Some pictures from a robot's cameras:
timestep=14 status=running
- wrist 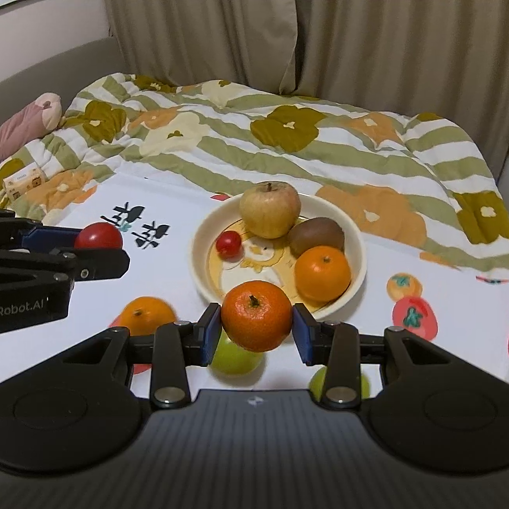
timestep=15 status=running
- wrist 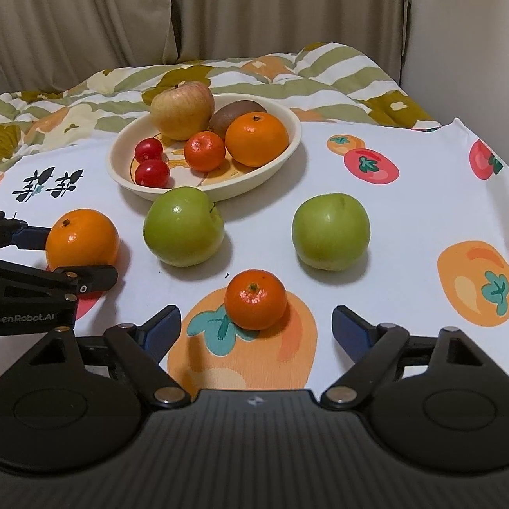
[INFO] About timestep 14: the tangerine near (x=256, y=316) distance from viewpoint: 12.7 cm
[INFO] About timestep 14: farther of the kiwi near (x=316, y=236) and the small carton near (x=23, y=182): the small carton
